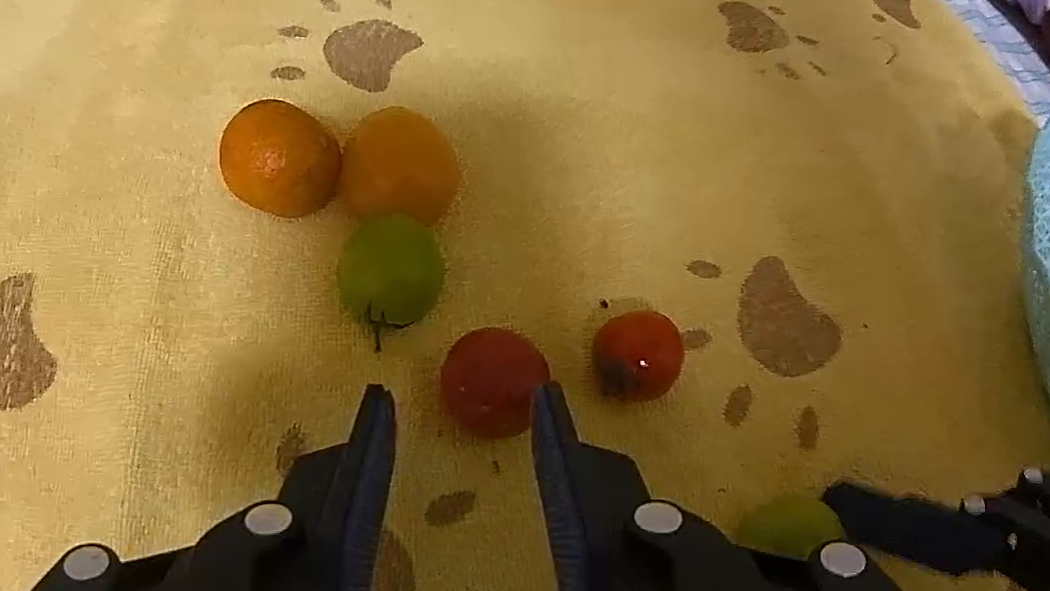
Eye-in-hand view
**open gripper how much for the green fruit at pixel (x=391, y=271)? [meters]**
about 0.029 meters

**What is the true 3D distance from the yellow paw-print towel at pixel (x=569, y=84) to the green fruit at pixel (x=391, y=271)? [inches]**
about 4.8 inches

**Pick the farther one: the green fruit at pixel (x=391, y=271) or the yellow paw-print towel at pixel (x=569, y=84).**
the yellow paw-print towel

